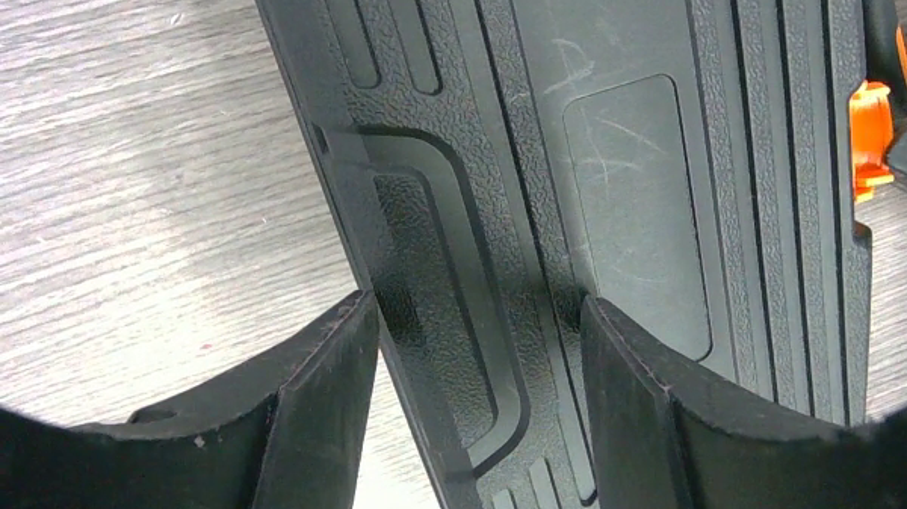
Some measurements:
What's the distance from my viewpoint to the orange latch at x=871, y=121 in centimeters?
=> Roughly 17.5 cm
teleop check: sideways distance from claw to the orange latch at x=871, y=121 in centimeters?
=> Right 11.7 cm
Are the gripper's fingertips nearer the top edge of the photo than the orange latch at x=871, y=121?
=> No
